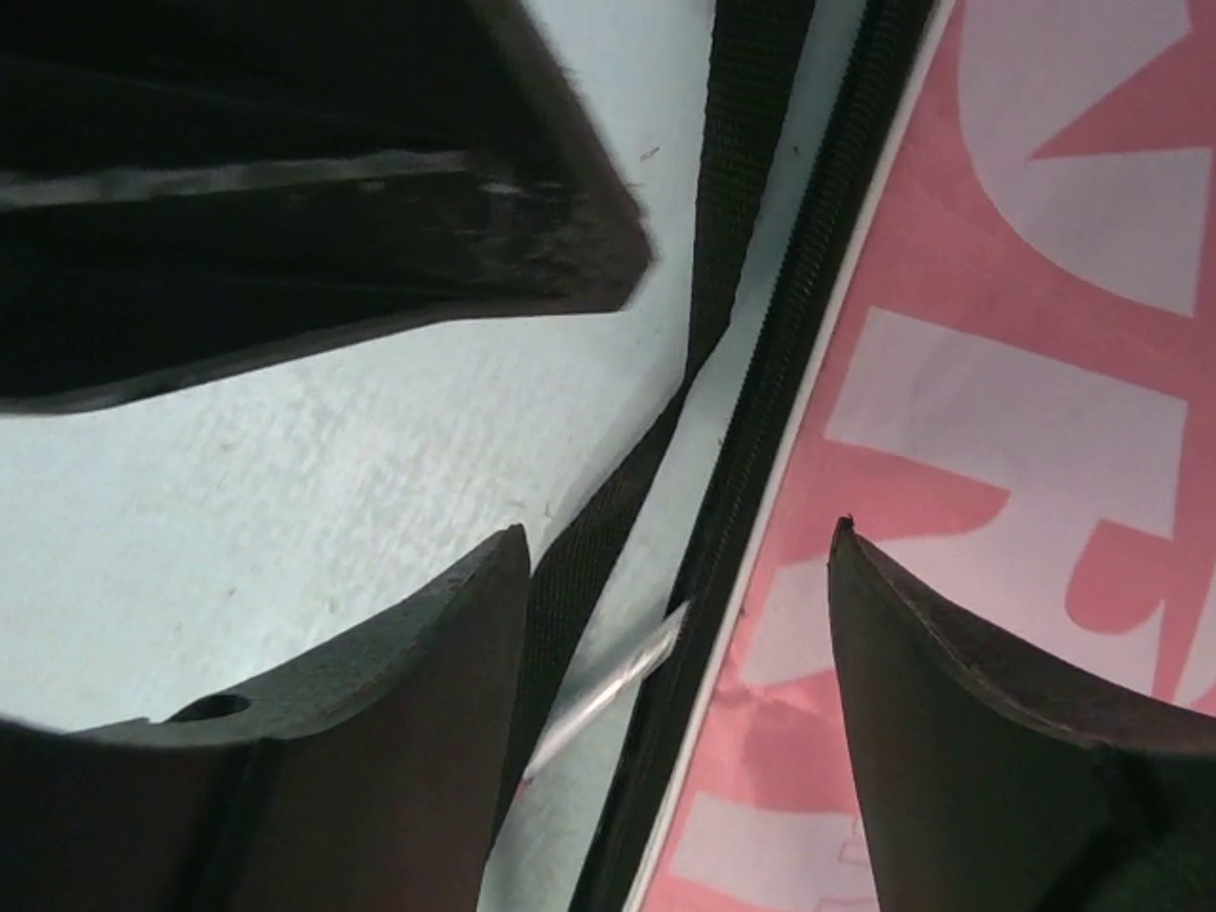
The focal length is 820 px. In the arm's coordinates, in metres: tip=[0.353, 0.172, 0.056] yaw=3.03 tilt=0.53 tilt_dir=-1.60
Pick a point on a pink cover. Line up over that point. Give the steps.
Pink cover: at (1144, 422)
Going straight down, the gripper lands at: (687, 459)
Gap right in the image ≈ 0.095 m
Gap up in the image ≈ 0.015 m
Image right, in the arm's axes = (cos(yaw), sin(yaw)) = (cos(3.03), sin(3.03)) = (-0.994, 0.111)
Image up, in the arm's axes = (-sin(yaw), cos(yaw)) = (-0.111, -0.994)
Move = gap right * image right + gap up * image up = 0.095 * (-0.994, 0.111) + 0.015 * (-0.111, -0.994) = (-0.096, -0.004) m
Goal = tip + move = (0.353, 0.172) + (-0.096, -0.004) = (0.257, 0.168) m
Distance to move = sqrt((-0.096)^2 + (-0.004)^2) = 0.096 m
Already lined up (within 0.02 m)? 0.096 >= 0.02, so no
